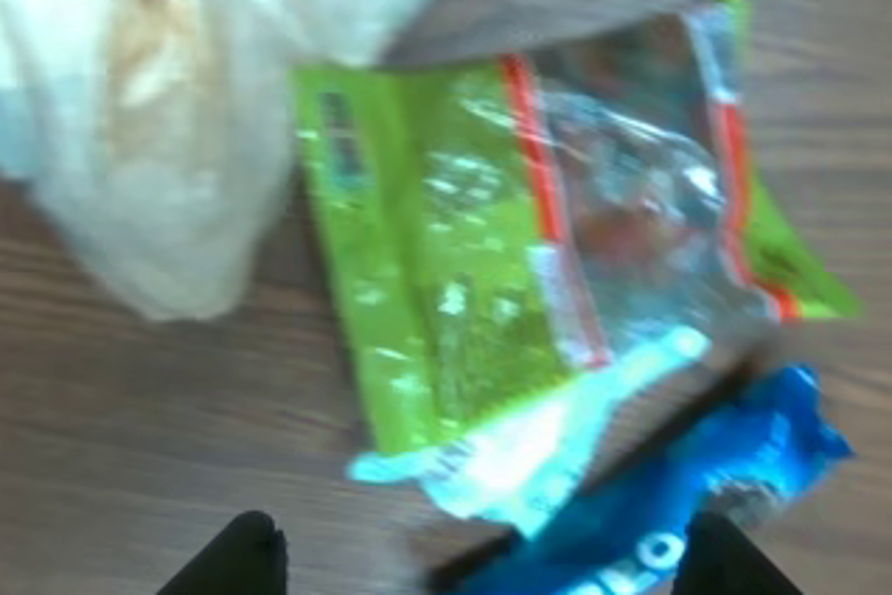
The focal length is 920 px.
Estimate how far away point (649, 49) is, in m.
0.348
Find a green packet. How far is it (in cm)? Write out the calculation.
Pixel: (551, 220)
Edge pixels: (330, 269), (747, 157)
Apparent span = sqrt((747 - 330)^2 + (269 - 157)^2) = 432 px
True span: about 15.9 cm
Distance from the camera = focal length * true span / apparent span = 920 * 15.9 / 432 = 33.9 cm
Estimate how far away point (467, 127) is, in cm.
33.3
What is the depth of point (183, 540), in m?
0.381
